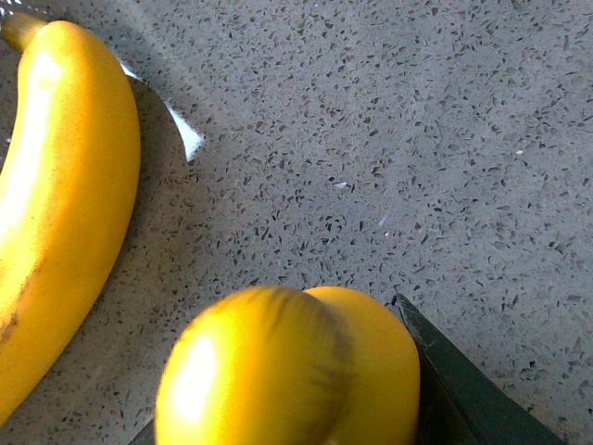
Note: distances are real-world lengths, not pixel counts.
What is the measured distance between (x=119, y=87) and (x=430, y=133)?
116mm

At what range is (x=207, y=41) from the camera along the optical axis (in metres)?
0.16

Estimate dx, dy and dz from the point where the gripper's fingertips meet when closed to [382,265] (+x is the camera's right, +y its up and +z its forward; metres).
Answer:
(0.022, 0.009, 0.027)

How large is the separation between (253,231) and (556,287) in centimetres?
10.2

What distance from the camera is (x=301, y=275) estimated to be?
132 millimetres

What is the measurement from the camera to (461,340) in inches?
4.64

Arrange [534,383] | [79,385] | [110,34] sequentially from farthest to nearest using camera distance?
[110,34] → [79,385] → [534,383]

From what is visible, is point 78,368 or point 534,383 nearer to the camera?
point 534,383

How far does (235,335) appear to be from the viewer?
5.3 centimetres

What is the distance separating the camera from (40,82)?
126 mm

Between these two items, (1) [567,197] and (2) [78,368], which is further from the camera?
(2) [78,368]

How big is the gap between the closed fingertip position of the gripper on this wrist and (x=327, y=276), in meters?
0.03

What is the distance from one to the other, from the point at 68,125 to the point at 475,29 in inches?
5.89

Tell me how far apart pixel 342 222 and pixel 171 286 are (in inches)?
2.70

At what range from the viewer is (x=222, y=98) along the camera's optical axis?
0.498 feet

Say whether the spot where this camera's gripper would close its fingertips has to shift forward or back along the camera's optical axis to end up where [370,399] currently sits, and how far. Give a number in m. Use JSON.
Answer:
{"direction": "back", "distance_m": 0.042}

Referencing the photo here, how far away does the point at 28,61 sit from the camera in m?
0.13

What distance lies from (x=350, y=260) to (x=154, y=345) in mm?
79

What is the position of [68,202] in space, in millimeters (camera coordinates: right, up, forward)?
(-73, 8, 117)

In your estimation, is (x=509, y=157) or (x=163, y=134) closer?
(x=509, y=157)

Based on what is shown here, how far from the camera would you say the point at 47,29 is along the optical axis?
0.449 feet

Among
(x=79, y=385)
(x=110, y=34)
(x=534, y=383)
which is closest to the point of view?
(x=534, y=383)

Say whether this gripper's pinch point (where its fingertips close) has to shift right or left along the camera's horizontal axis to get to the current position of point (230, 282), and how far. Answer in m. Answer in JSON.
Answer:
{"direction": "left", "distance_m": 0.032}

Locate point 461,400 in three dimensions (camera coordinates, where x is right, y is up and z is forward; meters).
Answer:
(0.029, -0.030, 0.064)

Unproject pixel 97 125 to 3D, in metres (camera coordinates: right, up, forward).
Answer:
(-0.068, 0.035, 0.125)

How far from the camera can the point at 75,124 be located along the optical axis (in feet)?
0.40

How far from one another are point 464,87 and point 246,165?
0.281ft
